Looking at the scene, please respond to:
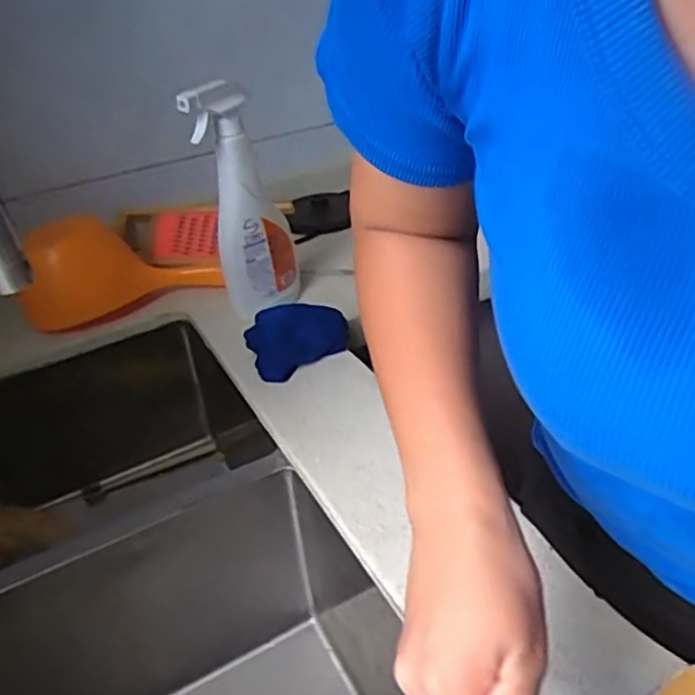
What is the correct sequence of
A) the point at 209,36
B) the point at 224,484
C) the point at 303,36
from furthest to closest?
1. the point at 303,36
2. the point at 209,36
3. the point at 224,484

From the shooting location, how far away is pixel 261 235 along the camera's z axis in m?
0.762

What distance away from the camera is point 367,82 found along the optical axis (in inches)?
12.21

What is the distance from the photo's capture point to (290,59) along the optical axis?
1.061m

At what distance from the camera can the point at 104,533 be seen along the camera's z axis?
581 millimetres

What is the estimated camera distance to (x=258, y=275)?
30.87 inches

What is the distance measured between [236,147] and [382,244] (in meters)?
0.388

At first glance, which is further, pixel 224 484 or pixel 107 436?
pixel 107 436

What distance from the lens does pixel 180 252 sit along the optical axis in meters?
0.976

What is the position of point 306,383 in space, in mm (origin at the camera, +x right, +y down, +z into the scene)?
(-42, 37, 684)

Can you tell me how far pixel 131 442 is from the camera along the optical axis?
1.079 m

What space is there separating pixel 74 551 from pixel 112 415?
50.5 centimetres

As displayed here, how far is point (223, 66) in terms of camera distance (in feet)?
3.271

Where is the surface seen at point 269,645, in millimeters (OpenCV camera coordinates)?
(-77, 295, 661)

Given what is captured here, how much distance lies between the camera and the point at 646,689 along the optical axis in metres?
0.371

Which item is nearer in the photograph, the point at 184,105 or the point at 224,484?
the point at 224,484

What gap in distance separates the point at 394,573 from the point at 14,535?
343 millimetres

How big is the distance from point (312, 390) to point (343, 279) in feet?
0.828

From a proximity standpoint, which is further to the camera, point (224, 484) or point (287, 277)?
point (287, 277)

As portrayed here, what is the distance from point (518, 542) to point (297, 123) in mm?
922

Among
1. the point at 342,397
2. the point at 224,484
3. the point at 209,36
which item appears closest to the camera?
the point at 224,484

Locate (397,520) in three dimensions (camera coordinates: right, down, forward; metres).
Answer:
(0.038, 0.133, 0.511)

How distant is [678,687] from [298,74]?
38.77 inches
